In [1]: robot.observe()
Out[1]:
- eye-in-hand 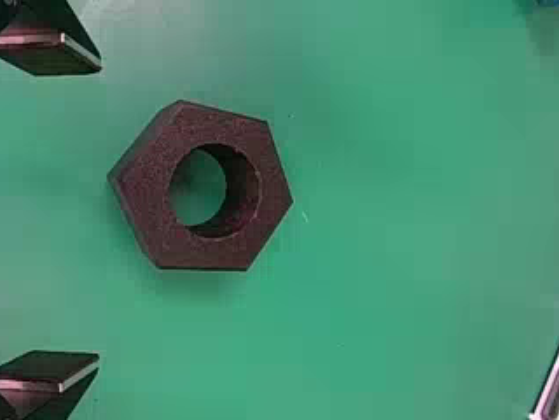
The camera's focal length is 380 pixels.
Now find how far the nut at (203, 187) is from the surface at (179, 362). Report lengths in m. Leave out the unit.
0.119
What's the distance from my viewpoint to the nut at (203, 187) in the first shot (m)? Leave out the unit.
0.248
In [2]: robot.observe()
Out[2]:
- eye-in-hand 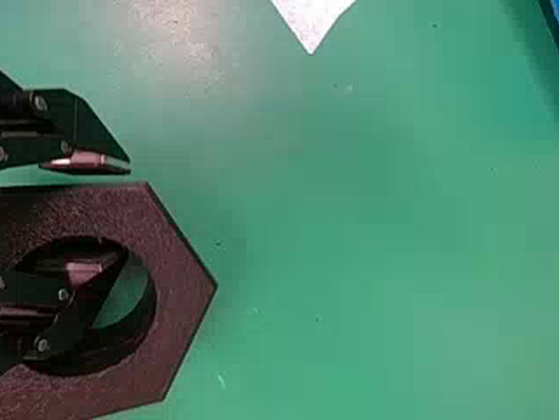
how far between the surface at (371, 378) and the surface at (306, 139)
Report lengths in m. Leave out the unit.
0.162
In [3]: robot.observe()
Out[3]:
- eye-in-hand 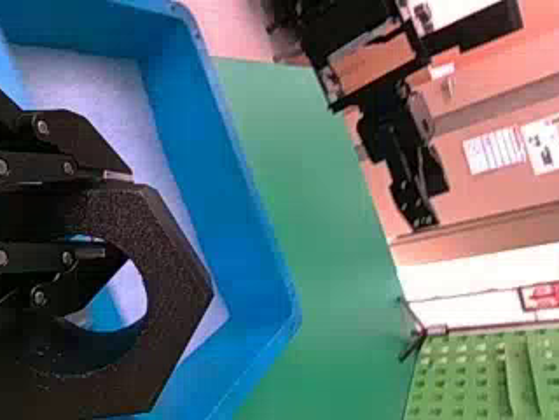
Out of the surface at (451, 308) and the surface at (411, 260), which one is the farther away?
surface at (411, 260)
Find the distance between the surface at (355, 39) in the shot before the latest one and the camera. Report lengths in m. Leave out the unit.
0.232
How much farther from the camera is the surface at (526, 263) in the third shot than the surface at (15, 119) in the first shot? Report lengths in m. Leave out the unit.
2.016
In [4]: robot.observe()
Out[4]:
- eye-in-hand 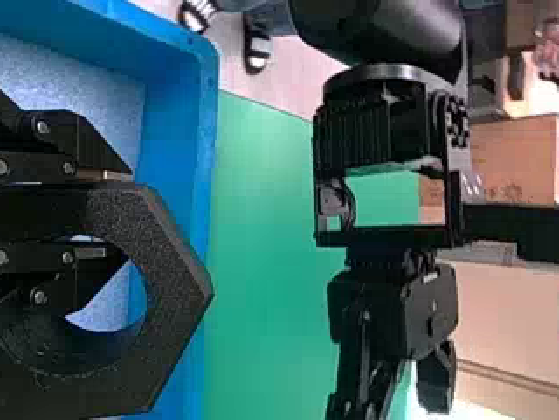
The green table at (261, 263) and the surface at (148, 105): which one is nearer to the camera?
surface at (148, 105)
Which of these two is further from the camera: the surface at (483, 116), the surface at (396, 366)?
surface at (483, 116)
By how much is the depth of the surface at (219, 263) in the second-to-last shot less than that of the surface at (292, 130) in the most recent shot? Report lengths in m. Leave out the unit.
0.110
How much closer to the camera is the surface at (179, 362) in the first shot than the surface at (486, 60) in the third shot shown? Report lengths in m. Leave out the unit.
1.985
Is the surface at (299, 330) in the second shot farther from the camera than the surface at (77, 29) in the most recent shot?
No.
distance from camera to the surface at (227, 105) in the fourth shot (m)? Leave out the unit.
0.477
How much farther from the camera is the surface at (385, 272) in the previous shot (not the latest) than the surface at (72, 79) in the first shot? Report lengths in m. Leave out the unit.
0.851
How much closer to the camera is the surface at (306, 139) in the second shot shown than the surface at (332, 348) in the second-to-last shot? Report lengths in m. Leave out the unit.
0.479
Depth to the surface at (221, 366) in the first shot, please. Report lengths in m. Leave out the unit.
0.268
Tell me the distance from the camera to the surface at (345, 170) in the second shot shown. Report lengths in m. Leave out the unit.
0.233
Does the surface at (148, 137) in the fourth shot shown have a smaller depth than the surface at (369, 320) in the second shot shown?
No.
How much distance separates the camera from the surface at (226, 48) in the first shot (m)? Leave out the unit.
0.248
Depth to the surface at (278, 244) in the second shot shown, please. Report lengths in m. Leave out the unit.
0.217
